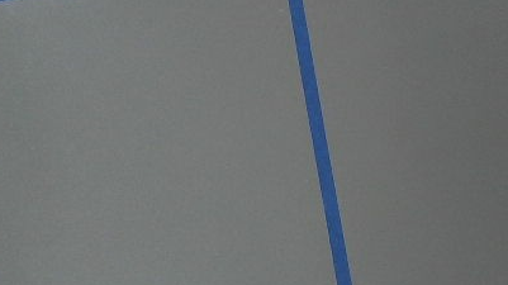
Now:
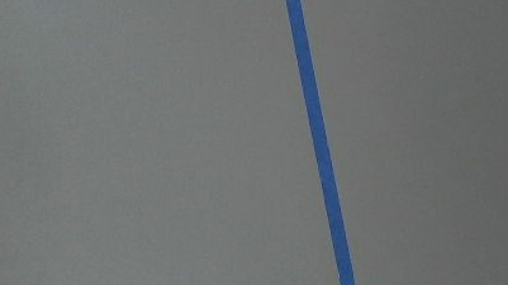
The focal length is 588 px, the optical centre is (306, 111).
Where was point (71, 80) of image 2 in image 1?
[80, 102]
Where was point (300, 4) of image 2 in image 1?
[307, 32]
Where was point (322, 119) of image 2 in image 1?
[326, 146]
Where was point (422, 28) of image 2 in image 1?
[427, 58]
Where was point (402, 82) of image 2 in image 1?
[406, 112]
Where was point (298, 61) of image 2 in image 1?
[304, 88]
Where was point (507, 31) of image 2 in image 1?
out of view
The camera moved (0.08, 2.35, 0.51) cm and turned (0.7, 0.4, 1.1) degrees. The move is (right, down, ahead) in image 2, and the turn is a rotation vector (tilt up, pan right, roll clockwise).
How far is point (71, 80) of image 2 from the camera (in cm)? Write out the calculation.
Same point in image 1: (80, 102)
Lens distortion: small
Corrected for the turn = (80, 102) rotated by (-0.7, -0.4, -1.1) degrees = (75, 114)
Parallax in y = 114 - 80 = 34 px
Pixels from centre = 114 - 111 = 3 px
Depth = (focal length * move down - pixels from centre * move ahead) / parallax = (588 * 2.35 - 3 * 0.51) / 34 = (1381.8 - 1.53) / 34 = 1380.27 / 34 = 40.6 cm
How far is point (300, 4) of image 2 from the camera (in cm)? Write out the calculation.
Same point in image 1: (307, 32)
Lens distortion: small
Corrected for the turn = (307, 32) rotated by (-0.7, -0.4, -1.1) degrees = (301, 39)
Parallax in y = 39 - 4 = 35 px
Pixels from centre = 39 - 111 = -72 px
Depth = (focal length * move down - pixels from centre * move ahead) / parallax = (588 * 2.35 - (-72) * 0.51) / 35 = (1381.8 - (-36.72)) / 35 = 1418.52 / 35 = 40.5 cm
